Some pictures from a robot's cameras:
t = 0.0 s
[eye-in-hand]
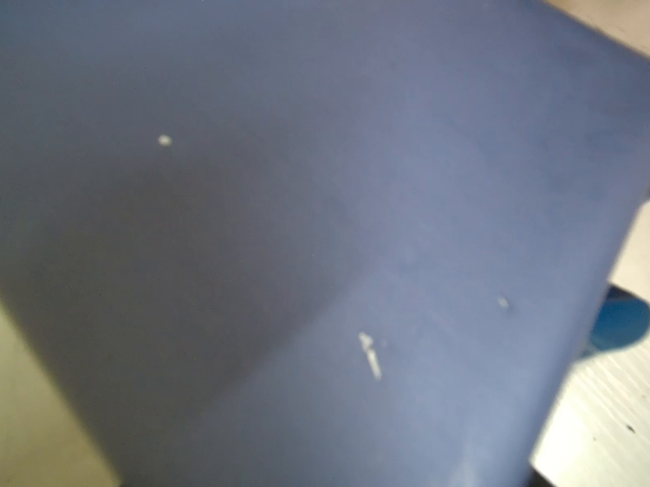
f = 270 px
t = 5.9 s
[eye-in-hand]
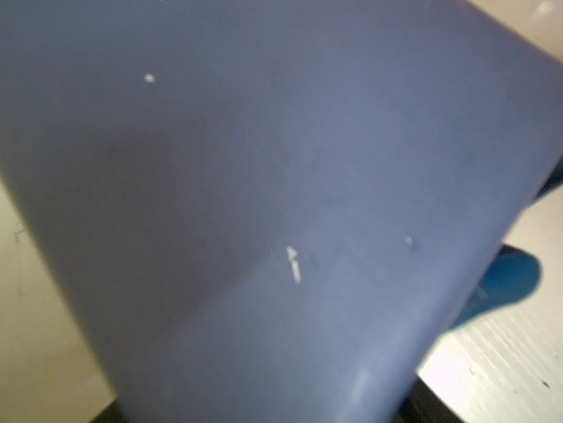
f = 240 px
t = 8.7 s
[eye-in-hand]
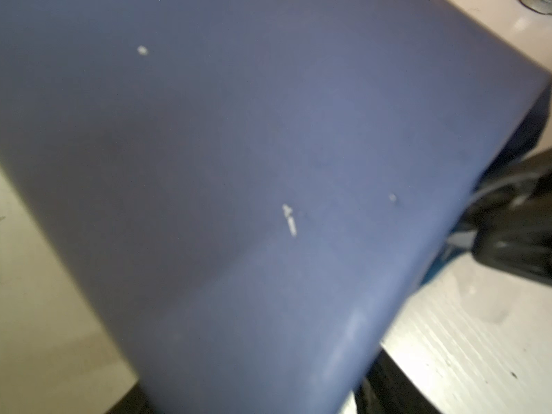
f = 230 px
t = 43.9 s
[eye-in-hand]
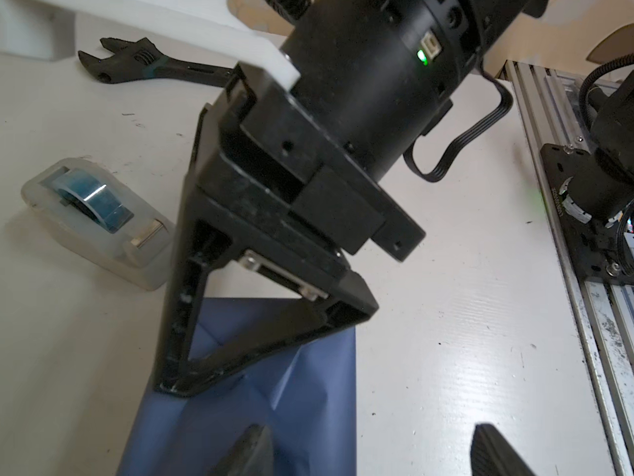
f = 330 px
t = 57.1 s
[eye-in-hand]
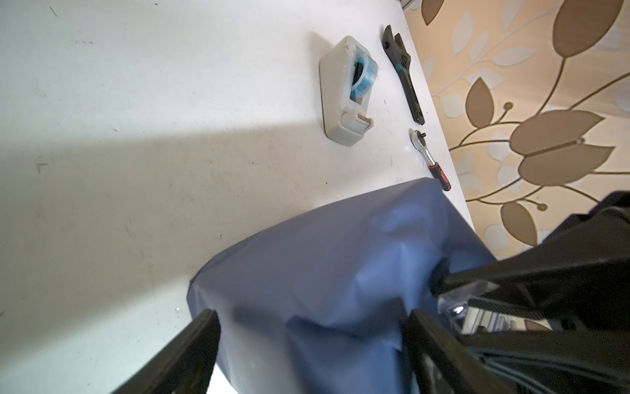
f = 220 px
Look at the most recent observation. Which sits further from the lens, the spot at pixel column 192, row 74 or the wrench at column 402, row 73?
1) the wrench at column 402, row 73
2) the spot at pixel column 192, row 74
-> 1
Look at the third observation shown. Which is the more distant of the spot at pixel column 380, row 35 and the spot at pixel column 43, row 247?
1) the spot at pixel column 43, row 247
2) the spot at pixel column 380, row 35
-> 1
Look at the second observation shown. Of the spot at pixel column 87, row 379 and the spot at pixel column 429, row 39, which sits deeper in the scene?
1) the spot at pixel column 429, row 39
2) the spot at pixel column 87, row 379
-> 2
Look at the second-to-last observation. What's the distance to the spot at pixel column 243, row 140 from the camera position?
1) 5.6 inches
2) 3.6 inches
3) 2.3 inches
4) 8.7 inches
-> 2
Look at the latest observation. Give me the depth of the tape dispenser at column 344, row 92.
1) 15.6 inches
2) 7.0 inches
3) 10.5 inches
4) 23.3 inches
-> 3
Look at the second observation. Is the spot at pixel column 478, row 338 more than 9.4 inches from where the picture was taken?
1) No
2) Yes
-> 1
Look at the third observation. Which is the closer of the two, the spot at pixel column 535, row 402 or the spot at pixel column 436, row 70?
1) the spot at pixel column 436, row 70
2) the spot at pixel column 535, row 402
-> 1
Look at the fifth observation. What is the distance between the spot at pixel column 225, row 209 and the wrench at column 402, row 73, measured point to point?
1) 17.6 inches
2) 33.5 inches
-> 1
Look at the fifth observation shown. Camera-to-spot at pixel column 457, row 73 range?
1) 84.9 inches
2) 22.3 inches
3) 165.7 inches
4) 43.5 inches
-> 2
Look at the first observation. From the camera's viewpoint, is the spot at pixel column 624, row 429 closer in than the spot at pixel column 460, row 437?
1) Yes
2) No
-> 2
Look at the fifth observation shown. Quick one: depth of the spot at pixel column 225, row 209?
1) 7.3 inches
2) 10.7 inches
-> 1
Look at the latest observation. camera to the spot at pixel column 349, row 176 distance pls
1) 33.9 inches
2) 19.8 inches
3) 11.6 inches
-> 3
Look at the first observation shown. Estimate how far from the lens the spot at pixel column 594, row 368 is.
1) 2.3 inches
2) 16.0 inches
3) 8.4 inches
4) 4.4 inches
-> 4
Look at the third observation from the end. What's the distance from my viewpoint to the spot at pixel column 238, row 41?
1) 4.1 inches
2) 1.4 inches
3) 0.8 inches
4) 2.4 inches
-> 4
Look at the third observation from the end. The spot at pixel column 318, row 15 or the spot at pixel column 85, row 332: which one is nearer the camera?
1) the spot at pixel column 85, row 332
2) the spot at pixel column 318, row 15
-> 2
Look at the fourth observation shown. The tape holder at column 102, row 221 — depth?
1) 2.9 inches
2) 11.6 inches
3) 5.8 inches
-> 2
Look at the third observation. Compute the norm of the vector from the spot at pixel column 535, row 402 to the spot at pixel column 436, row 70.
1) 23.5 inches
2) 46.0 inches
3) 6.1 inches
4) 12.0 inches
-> 3
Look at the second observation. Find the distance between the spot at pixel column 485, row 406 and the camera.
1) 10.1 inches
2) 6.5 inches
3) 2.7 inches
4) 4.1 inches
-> 4
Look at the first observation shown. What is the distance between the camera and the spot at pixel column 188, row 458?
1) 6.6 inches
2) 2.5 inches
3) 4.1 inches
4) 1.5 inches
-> 2
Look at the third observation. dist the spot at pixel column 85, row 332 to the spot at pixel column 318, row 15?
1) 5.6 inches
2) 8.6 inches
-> 1
